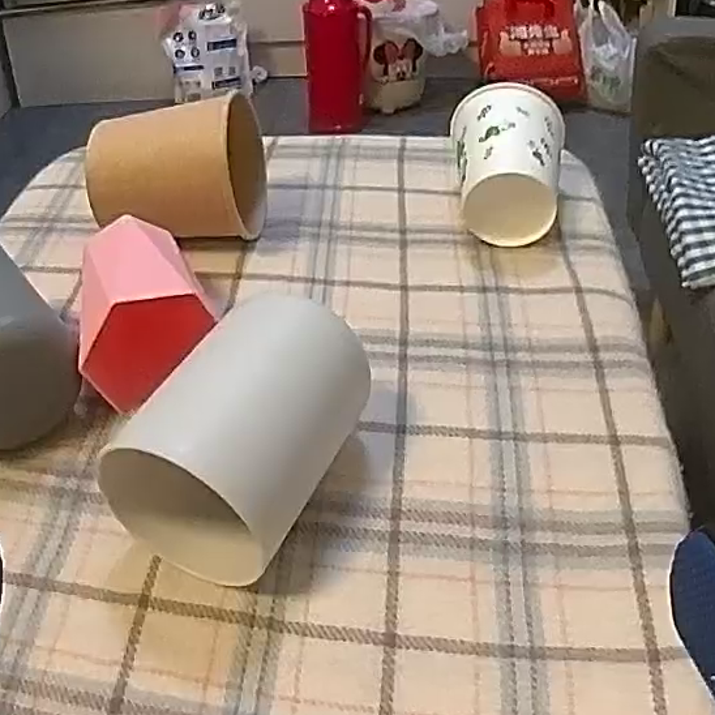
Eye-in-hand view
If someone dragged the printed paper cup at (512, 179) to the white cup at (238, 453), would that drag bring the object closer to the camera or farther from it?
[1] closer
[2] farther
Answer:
1
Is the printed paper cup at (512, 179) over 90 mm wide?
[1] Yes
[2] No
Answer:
2
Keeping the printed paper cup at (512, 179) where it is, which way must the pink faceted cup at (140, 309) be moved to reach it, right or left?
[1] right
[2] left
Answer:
1
